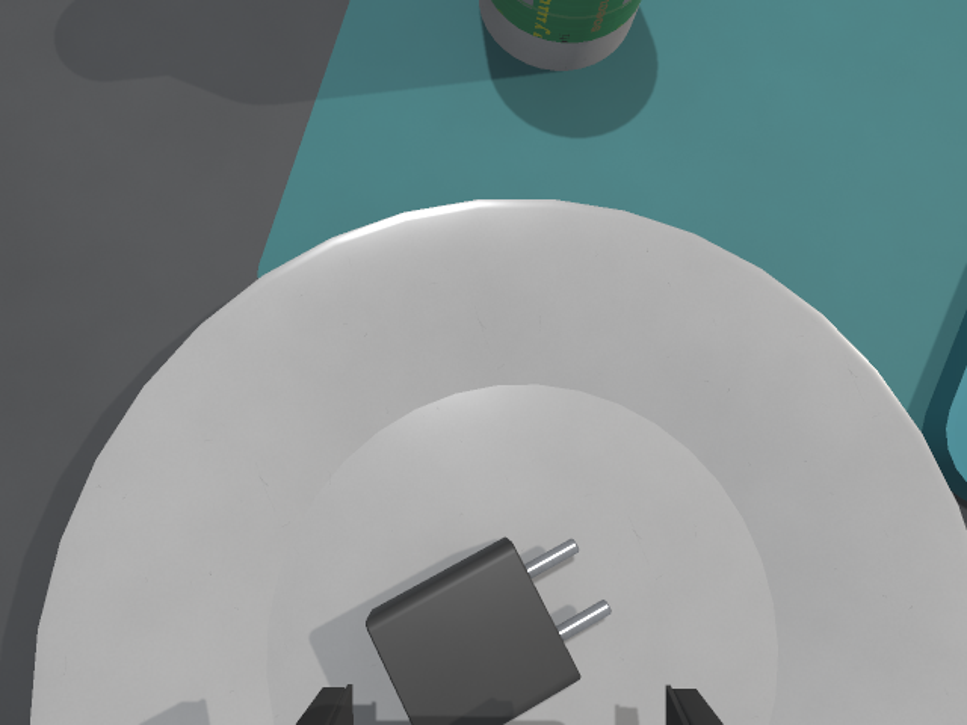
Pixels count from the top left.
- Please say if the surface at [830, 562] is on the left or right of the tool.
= right
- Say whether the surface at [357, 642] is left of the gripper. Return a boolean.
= True
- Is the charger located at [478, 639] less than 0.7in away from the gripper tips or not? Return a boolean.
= False
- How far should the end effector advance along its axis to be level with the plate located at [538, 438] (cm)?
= 6.6
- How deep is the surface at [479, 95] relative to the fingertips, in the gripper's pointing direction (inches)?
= 3.7
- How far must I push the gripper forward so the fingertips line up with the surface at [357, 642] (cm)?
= 4.8
